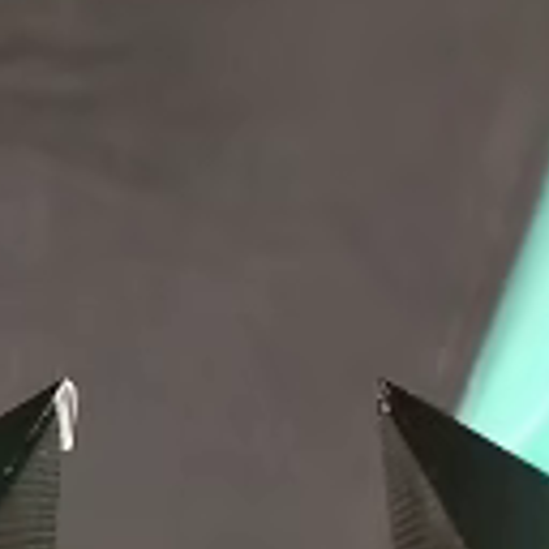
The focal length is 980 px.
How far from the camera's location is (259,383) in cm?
33.9

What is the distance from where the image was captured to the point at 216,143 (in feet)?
1.038

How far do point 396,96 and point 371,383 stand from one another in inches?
3.71

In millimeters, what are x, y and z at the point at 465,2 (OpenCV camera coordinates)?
(53, -77, 283)

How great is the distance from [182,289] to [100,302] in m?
0.032

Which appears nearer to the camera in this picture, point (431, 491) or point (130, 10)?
point (431, 491)

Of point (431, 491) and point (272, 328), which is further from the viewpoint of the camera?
point (272, 328)

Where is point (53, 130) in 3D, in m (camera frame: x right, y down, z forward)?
(-0.075, -0.049, 0.331)

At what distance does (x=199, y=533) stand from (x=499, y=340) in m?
0.135

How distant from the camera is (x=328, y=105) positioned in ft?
0.994

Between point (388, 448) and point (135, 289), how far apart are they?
0.647ft

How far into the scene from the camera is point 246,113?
311 millimetres

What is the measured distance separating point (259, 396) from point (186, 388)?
1.05 inches

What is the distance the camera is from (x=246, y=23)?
0.991 ft

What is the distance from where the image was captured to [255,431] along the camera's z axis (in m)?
0.346

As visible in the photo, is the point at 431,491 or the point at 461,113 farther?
the point at 461,113

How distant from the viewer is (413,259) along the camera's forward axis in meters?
0.311

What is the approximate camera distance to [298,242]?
1.048 ft

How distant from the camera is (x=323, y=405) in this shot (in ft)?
1.099

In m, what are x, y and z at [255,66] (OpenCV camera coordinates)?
(-0.006, -0.065, 0.305)

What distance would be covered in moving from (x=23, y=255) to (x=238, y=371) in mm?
88
